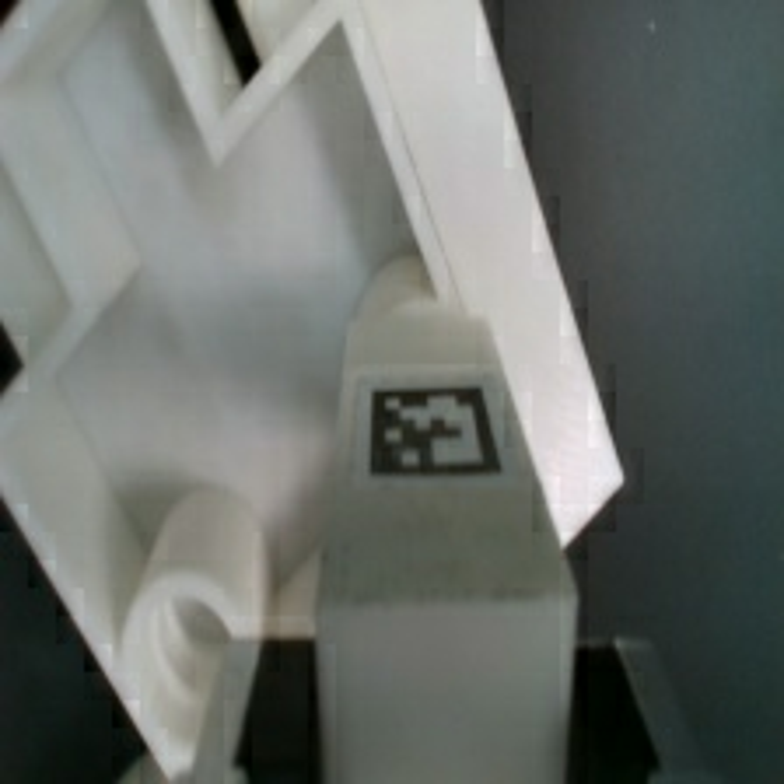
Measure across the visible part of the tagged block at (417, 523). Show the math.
Real span: about 2.9 cm
Edge pixels: (334, 523), (551, 523)
Span in the image = 551 - 334 = 217 px
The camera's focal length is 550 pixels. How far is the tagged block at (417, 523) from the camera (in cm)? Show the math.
Distance from the camera = focal length * real span / span in the image = 550 * 2.9 / 217 = 7.4 cm
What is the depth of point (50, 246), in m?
0.119
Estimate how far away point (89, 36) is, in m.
0.133
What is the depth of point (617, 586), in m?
0.176
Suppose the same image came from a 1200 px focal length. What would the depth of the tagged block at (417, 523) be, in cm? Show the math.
Distance from the camera = focal length * real span / span in the image = 1200 * 2.9 / 217 = 16.0 cm
